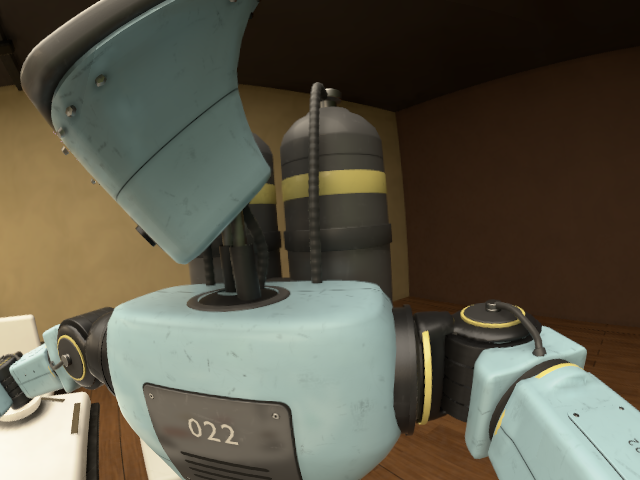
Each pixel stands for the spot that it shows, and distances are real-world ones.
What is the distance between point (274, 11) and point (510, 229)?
11.470ft

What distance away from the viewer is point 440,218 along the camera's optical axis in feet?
14.358

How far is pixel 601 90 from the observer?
2.230m

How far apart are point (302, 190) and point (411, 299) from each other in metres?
4.744

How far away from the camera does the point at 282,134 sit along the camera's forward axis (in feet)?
12.094

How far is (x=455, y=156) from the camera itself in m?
4.036

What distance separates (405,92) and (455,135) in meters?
0.907

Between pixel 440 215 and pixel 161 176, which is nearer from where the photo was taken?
pixel 161 176

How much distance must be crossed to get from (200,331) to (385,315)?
0.476ft

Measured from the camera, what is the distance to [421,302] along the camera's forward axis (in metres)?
4.556

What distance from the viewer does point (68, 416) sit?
2.384ft

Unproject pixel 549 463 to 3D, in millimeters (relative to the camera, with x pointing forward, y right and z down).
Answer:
(102, 115, 112)

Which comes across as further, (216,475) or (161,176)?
(216,475)

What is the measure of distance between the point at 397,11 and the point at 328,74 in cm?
135.0

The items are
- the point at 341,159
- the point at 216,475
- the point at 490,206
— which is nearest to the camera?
the point at 216,475

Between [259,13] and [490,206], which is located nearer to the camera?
[259,13]

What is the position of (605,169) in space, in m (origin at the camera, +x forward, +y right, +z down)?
(2.387, 3.041, -0.751)

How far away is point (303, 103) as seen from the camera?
12.616 feet

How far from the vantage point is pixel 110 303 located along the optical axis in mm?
2614

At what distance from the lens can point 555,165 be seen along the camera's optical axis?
2891mm

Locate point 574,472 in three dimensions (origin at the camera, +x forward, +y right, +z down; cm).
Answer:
(8.2, 11.3, 10.4)

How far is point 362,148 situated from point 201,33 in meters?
0.239

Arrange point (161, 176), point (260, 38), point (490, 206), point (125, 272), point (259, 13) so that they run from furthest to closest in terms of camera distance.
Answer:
1. point (490, 206)
2. point (125, 272)
3. point (260, 38)
4. point (259, 13)
5. point (161, 176)
